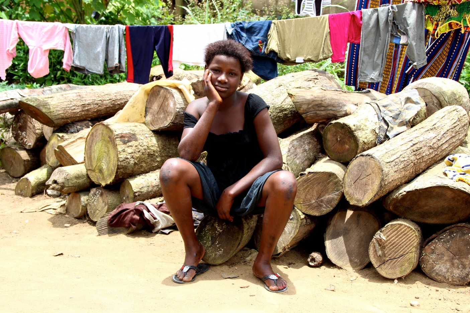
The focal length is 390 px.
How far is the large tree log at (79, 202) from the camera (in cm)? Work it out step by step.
Edges: (78, 191), (77, 218)
Real size ≈ 29.5 cm
Size in the image = √((78 − 77)² + (218 − 191)²) = 27 px
Depth = focal length × real size ÷ size in the image = 390 × 29.5 ÷ 27 = 426.1 cm
